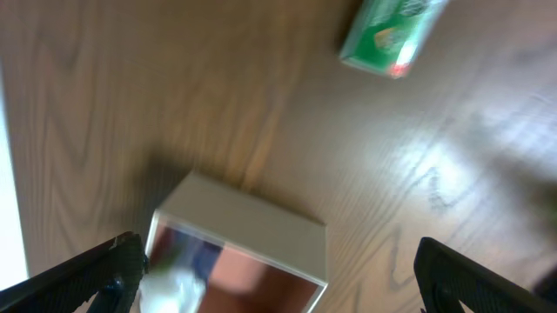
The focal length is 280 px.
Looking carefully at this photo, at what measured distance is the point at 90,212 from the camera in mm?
422

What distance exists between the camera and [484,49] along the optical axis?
255 mm

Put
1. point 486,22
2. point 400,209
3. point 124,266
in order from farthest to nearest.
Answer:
point 400,209 > point 486,22 > point 124,266

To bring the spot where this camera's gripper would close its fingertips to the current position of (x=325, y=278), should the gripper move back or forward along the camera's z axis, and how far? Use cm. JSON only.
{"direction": "forward", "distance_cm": 19.9}

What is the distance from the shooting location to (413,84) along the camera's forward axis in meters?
0.277

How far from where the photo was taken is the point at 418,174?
1.037 ft

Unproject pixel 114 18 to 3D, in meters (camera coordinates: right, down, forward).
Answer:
(-0.170, -0.144, 0.295)

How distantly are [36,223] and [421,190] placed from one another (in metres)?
0.574

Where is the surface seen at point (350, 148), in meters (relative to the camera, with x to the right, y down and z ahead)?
(0.083, -0.008, 0.316)

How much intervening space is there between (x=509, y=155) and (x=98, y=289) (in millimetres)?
365

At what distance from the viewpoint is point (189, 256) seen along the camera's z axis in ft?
1.068

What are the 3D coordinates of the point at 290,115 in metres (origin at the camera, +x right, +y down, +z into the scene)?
(0.016, -0.044, 0.310)

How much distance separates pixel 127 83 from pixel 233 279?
1.036 ft

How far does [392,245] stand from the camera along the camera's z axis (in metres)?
0.364

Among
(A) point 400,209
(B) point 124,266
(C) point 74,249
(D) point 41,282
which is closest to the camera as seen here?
(D) point 41,282

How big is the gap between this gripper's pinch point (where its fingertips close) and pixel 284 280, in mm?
359

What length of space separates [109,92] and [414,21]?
0.330 meters

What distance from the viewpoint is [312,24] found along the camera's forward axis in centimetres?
26.8

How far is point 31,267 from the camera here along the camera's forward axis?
0.503m

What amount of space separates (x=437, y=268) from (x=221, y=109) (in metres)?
0.275

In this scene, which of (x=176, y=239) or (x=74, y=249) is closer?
(x=176, y=239)

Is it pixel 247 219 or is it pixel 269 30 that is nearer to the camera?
pixel 269 30

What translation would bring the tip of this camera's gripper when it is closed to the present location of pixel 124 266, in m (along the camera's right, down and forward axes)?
(-0.046, -0.001, -0.009)

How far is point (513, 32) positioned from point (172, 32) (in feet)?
1.048

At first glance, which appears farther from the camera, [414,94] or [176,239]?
[176,239]

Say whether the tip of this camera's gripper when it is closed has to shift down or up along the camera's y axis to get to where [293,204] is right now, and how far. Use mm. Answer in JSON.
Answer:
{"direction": "down", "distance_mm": 28}

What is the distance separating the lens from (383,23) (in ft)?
0.768
